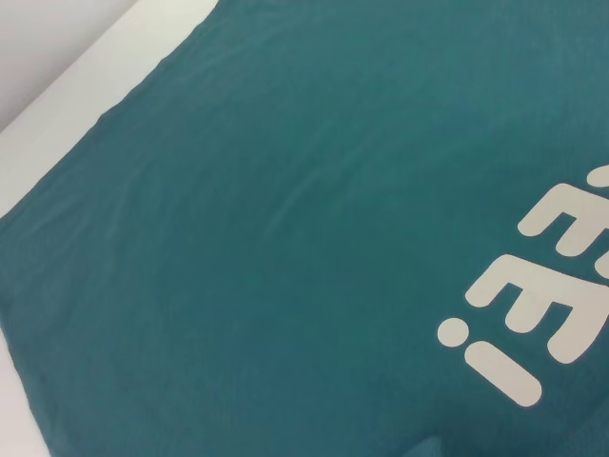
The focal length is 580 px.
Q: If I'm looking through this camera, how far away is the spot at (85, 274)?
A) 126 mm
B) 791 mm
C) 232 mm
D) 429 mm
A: D)
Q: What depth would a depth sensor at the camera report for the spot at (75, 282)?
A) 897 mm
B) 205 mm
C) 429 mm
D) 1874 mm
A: C)
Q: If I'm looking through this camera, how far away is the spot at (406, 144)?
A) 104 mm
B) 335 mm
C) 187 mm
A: B)
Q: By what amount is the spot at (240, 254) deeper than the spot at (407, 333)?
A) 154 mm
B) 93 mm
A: B)
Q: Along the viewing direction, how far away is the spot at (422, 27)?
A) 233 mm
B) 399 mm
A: B)
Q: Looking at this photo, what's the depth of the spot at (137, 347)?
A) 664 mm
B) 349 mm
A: B)
